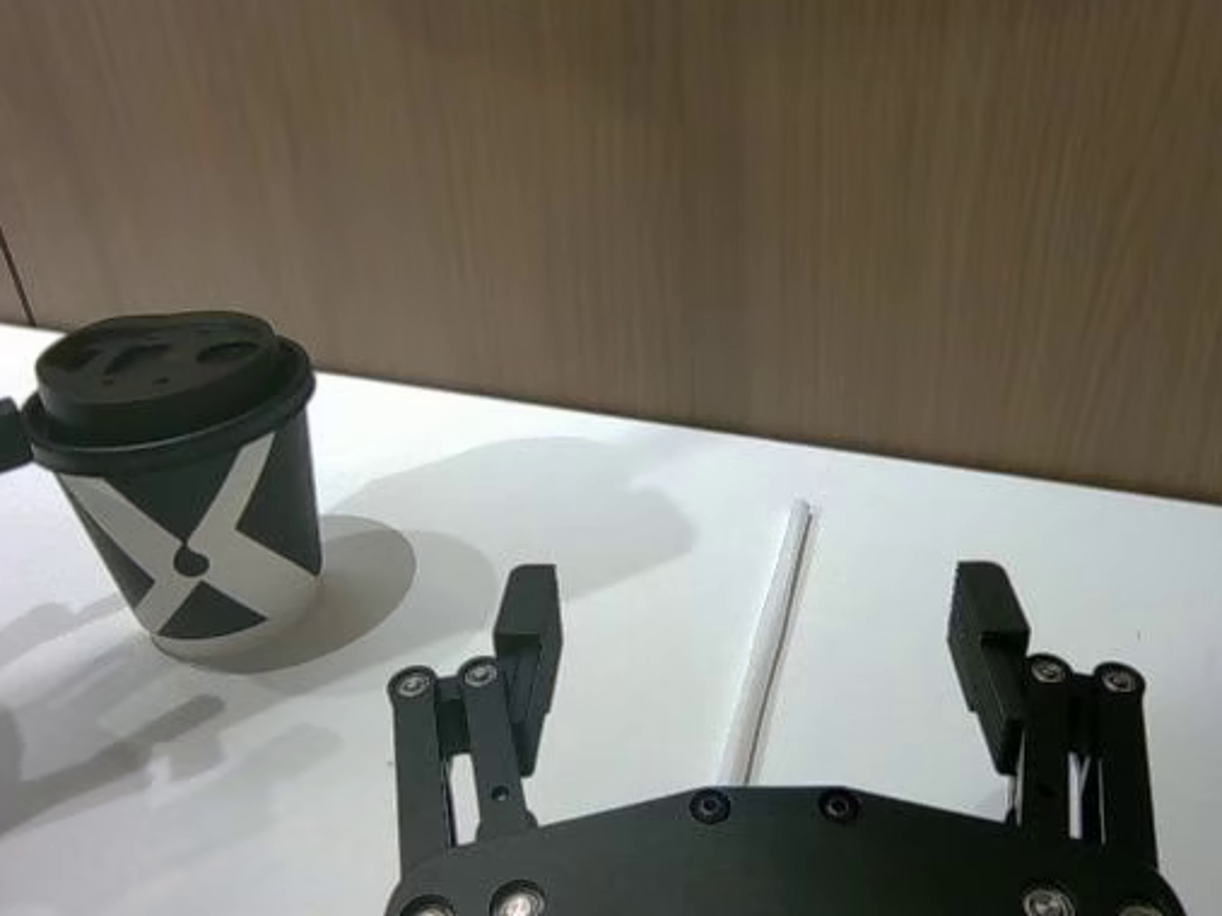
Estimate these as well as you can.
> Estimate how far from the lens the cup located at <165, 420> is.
11.3 inches
